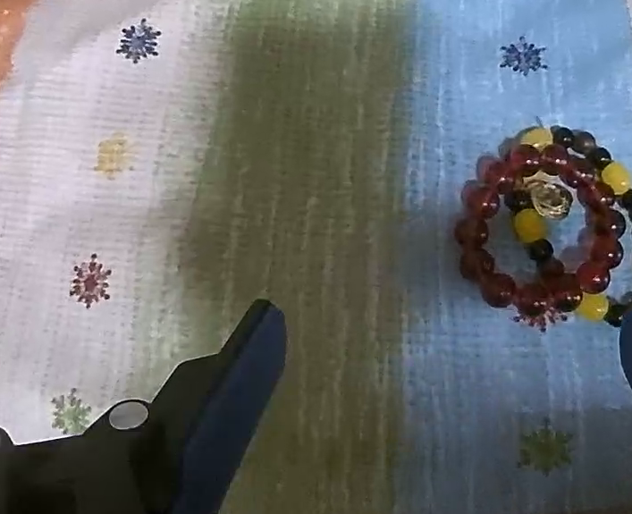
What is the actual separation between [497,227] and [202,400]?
15.6 centimetres

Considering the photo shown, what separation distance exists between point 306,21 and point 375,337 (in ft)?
0.491

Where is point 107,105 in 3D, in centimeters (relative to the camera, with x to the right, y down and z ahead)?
(-10.4, -6.7, 24.6)

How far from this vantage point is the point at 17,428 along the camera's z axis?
0.213 m

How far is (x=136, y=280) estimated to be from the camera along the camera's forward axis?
0.731 feet

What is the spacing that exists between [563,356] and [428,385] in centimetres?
5.4

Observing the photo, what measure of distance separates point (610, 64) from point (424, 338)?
15.4cm

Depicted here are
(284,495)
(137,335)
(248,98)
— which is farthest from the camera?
(248,98)

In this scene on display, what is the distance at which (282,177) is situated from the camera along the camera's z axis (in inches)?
8.95

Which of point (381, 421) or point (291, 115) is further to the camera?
point (291, 115)

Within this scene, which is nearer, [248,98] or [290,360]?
[290,360]

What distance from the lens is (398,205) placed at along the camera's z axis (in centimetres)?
21.9

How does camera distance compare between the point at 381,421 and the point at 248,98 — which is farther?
the point at 248,98

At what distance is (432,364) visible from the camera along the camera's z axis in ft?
0.661

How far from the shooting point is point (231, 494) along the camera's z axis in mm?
196

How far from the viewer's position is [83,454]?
3.19 inches

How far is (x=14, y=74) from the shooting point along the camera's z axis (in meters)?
0.261

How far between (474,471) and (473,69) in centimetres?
17.2

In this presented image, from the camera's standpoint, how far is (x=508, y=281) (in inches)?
7.96

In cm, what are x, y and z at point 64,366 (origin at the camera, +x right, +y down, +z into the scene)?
(-11.0, 4.9, 21.7)

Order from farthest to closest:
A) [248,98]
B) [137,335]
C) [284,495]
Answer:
[248,98] > [137,335] > [284,495]

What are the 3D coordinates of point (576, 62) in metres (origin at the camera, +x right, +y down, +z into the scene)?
(0.119, -0.090, 0.222)

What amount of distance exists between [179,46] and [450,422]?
207 millimetres
